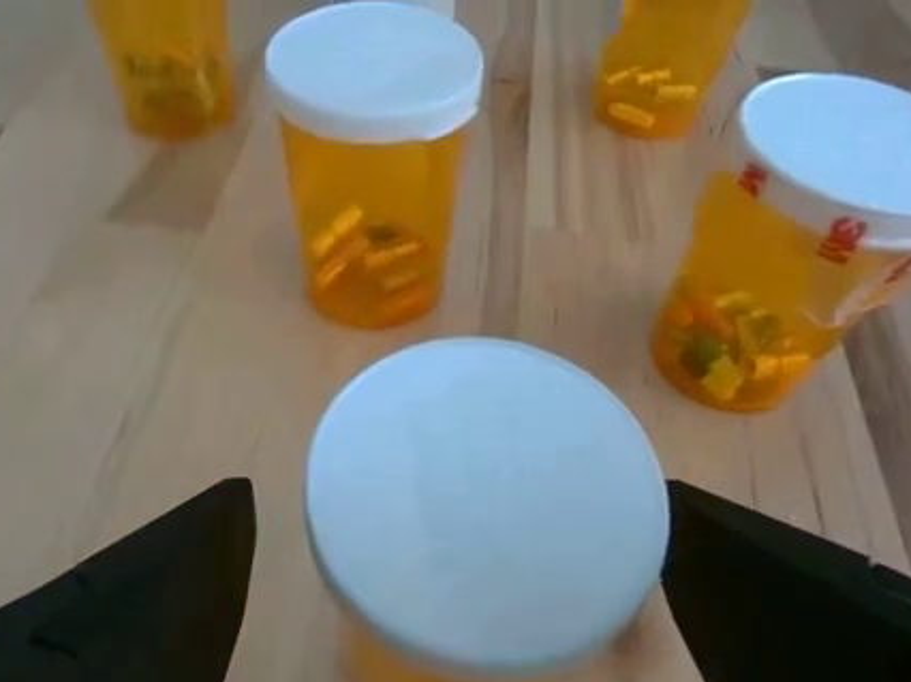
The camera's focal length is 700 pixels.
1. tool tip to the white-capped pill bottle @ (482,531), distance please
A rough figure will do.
1in
